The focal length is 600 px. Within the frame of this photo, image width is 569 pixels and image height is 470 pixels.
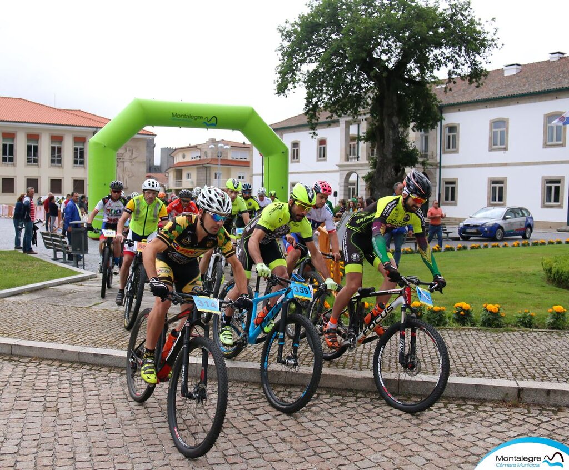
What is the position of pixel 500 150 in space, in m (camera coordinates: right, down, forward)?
(16.24, -6.32, 45.19)

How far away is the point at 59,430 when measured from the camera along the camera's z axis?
4.83m

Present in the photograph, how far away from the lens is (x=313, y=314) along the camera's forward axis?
22.1 feet

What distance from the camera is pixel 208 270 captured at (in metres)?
9.14

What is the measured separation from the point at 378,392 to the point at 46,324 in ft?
16.3

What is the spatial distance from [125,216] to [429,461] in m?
6.48

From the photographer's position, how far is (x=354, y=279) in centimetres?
644

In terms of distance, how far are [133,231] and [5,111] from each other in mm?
63806

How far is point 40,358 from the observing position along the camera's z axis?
708 centimetres

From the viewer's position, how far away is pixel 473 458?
442 cm

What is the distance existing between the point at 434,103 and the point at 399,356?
3562 cm

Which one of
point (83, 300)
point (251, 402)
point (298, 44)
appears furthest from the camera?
point (298, 44)

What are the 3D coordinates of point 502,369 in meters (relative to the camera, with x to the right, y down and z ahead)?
(2.26, 1.40, 6.24)

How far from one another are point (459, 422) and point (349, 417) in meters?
0.94

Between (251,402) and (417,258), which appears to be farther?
(417,258)

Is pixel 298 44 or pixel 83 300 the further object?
pixel 298 44

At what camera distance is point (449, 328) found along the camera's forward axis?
8.30 meters

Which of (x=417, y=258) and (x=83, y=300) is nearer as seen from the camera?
(x=83, y=300)

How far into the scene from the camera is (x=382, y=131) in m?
37.8

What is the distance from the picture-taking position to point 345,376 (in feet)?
19.7

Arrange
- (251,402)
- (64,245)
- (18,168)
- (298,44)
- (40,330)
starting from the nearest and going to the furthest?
(251,402) → (40,330) → (64,245) → (298,44) → (18,168)

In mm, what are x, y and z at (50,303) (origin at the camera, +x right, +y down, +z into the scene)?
(-3893, 1141, 10008)

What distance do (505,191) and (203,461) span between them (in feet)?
146
